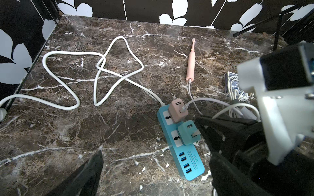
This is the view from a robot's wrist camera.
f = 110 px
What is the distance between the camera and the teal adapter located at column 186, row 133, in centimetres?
Approx. 22.1 centimetres
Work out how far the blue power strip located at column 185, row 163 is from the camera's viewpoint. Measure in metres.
Approx. 0.234 metres
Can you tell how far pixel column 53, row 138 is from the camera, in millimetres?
Approx. 250 millimetres
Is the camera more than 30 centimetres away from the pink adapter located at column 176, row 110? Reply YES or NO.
NO
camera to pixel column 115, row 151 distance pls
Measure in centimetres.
Approx. 25.4 centimetres
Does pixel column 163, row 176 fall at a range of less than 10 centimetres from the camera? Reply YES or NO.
NO
